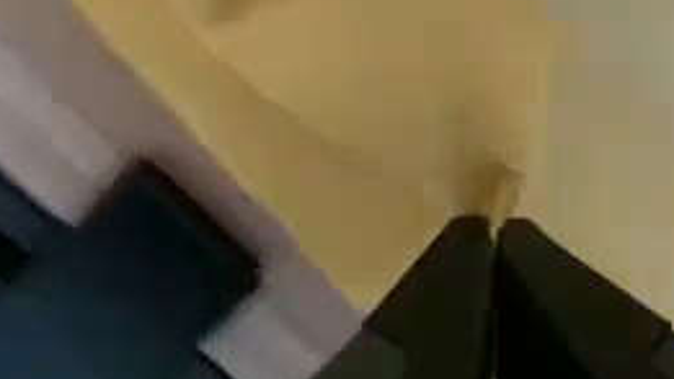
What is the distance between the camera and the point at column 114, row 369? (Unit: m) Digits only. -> 0.142
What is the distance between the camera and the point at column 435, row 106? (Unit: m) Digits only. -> 0.127
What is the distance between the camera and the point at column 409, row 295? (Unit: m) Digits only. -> 0.081
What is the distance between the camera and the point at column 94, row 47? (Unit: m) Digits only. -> 0.128
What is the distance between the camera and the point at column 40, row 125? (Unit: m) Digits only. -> 0.134
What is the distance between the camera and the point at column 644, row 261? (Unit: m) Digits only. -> 0.137
